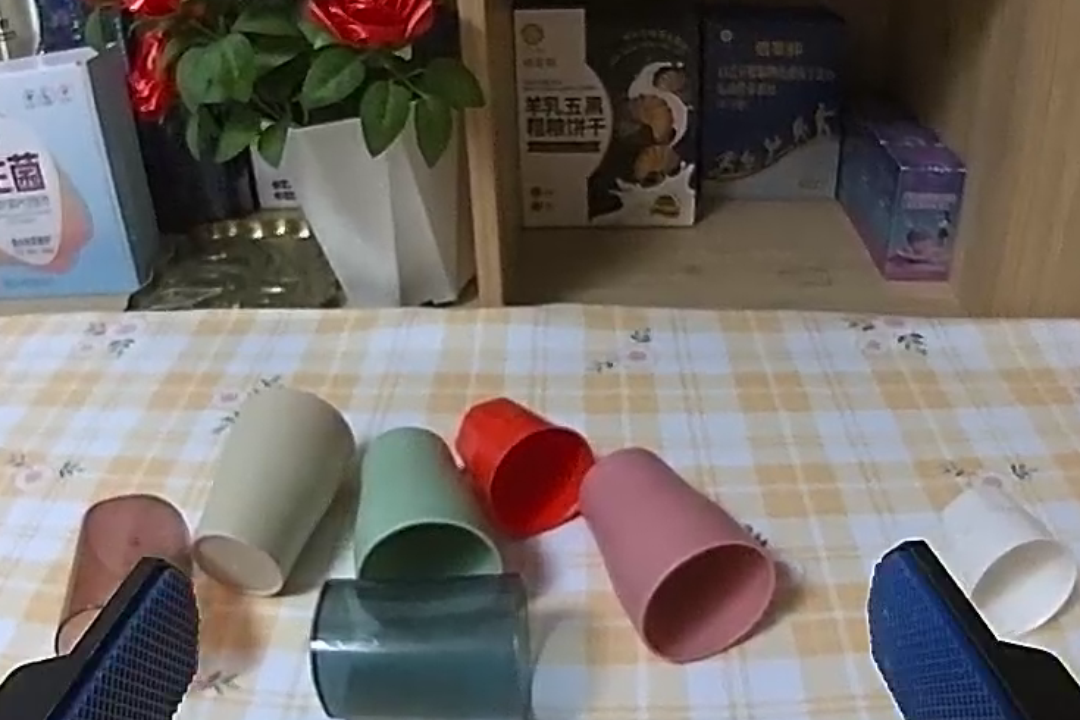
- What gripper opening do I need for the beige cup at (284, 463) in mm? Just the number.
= 64
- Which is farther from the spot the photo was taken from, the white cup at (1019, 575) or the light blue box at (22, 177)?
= light blue box
